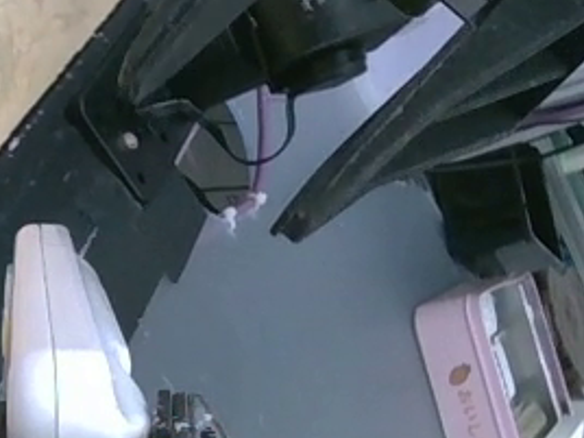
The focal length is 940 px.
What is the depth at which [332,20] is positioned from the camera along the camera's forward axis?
47.4 cm

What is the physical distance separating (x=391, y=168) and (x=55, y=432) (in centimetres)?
12.6

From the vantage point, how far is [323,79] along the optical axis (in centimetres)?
48.5

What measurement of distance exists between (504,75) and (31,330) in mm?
134

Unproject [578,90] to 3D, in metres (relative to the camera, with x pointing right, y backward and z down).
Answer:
(0.232, -0.819, -0.105)

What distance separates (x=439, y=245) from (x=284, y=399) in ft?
1.24

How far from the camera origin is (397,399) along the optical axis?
2.431ft

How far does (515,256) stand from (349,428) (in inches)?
13.23

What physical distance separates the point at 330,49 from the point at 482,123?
249 mm

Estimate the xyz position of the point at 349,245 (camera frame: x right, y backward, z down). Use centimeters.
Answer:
(4.1, -73.4, 2.0)

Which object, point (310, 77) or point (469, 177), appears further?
point (469, 177)

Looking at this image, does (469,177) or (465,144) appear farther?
(469,177)

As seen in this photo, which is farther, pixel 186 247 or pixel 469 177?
pixel 469 177

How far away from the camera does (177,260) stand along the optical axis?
517mm

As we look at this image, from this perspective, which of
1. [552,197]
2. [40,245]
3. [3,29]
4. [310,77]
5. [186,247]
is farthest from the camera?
[552,197]

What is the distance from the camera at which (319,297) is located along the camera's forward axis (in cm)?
66.3

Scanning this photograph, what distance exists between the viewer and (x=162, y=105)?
520 millimetres

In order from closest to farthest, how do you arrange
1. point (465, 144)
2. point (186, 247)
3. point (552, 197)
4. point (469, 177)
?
1. point (465, 144)
2. point (186, 247)
3. point (469, 177)
4. point (552, 197)

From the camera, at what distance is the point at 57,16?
0.49 metres

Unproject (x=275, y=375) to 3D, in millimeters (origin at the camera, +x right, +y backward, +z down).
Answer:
(-12, -580, 97)

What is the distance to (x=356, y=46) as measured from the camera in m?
0.48

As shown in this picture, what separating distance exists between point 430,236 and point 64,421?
0.80m

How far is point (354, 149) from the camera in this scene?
0.21 meters
